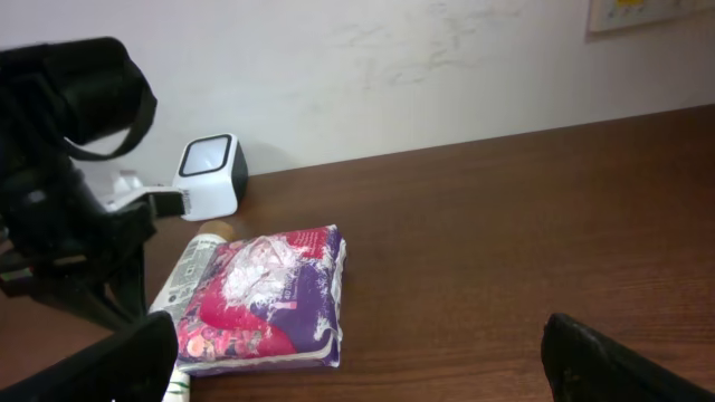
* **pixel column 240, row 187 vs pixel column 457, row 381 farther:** Pixel column 240, row 187
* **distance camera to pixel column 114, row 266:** 24.9 centimetres
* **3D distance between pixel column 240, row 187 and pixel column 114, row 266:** 31.9 centimetres
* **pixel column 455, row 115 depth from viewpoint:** 59.0 centimetres
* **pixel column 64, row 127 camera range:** 23.2 centimetres
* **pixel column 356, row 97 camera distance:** 57.9 centimetres
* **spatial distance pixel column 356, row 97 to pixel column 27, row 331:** 50.6 centimetres
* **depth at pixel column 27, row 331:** 38.7 centimetres
